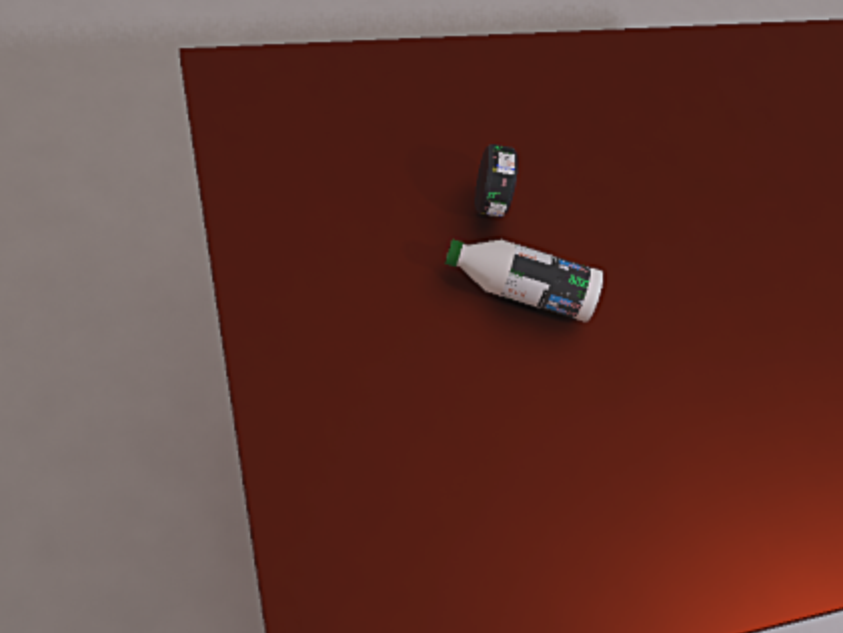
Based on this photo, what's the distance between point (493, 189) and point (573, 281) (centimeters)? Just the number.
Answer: 14.4
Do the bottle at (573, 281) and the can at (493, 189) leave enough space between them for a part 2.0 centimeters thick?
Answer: yes
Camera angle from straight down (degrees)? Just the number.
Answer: 29
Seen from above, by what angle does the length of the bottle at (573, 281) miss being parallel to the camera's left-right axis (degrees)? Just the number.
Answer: 14
